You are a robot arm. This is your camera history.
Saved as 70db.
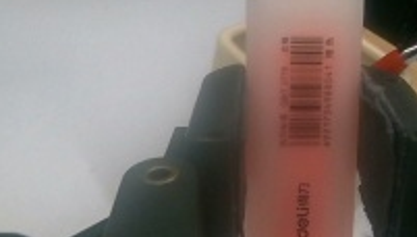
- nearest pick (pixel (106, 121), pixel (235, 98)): pixel (235, 98)
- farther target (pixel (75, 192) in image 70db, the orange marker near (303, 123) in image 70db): pixel (75, 192) in image 70db
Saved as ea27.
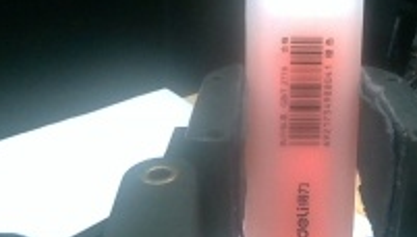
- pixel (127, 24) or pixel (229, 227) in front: pixel (229, 227)
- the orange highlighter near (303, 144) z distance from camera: 9.4 centimetres
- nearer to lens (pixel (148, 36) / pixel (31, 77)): pixel (31, 77)
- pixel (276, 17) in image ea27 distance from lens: 9.0 centimetres
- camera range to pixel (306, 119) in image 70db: 9.3 centimetres
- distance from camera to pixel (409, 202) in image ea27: 7.5 centimetres
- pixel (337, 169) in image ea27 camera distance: 9.5 centimetres
